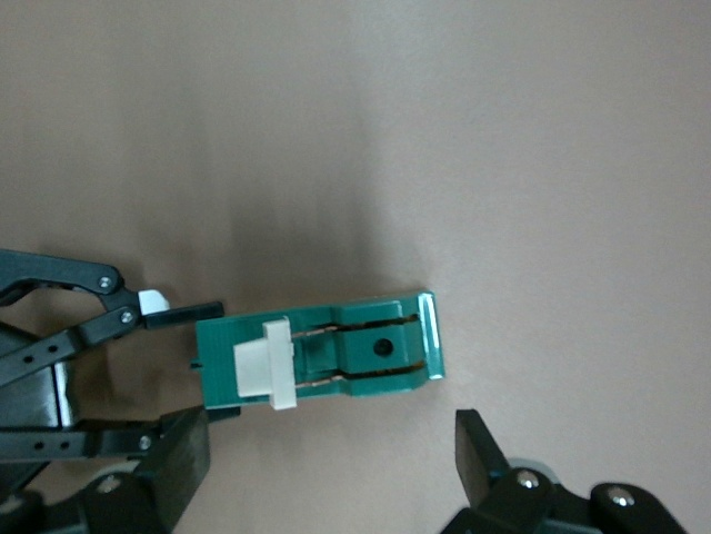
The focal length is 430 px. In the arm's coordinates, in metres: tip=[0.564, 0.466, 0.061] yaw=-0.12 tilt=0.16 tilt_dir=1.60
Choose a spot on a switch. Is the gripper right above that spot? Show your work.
Switch: pixel (368, 349)
Spot straight below the gripper: (336, 398)
Error right in the picture ≈ 0.015 m
Error up in the picture ≈ 0.024 m
Picture right, in the arm's axes = (cos(yaw), sin(yaw)) = (cos(-0.12), sin(-0.12)) = (0.993, -0.120)
Picture up, in the arm's axes = (-sin(yaw), cos(yaw)) = (0.120, 0.993)
Move = error right * picture right + error up * picture up = 0.015 * (0.993, -0.120) + 0.024 * (0.120, 0.993) = (0.018, 0.022) m
Goal = tip + move = (0.564, 0.466) + (0.018, 0.022) = (0.582, 0.488) m
Distance to move = sqrt(0.018^2 + 0.022^2) = 0.028 m
Lined up (within 0.02 m)? 0.028 >= 0.02, so no
